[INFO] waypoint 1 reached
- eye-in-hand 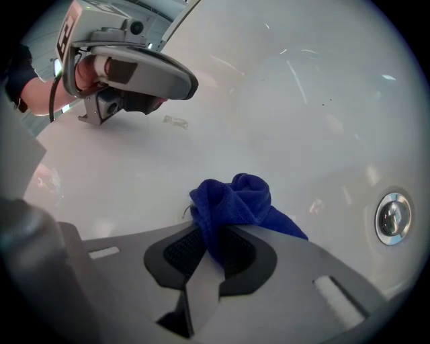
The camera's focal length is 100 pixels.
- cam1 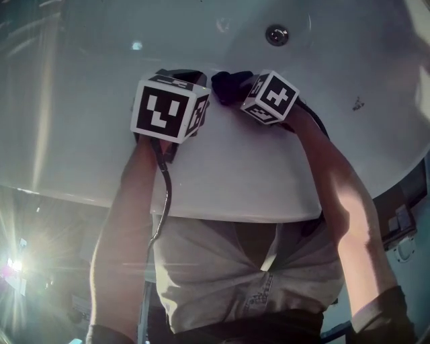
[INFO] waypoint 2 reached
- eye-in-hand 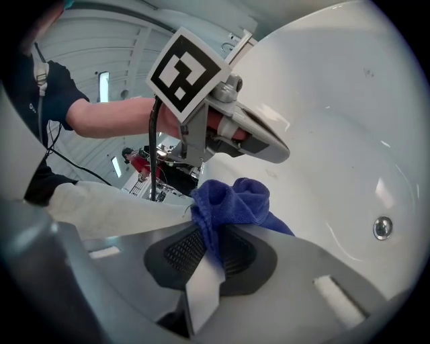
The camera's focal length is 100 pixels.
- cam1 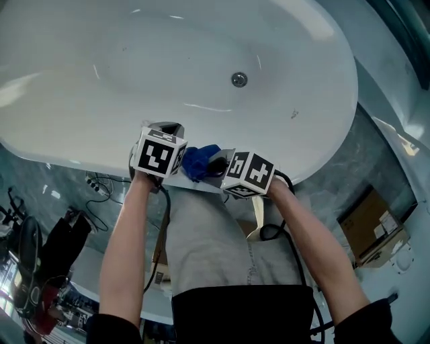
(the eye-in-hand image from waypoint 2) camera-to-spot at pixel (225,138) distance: 119 mm
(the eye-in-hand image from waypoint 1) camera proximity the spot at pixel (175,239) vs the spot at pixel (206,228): the spot at pixel (175,239)
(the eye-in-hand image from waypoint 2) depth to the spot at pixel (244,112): 118 mm
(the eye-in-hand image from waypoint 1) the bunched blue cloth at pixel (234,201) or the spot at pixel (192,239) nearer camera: the spot at pixel (192,239)
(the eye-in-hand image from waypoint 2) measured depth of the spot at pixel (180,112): 88 mm
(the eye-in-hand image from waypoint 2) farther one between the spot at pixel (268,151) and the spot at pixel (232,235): the spot at pixel (268,151)
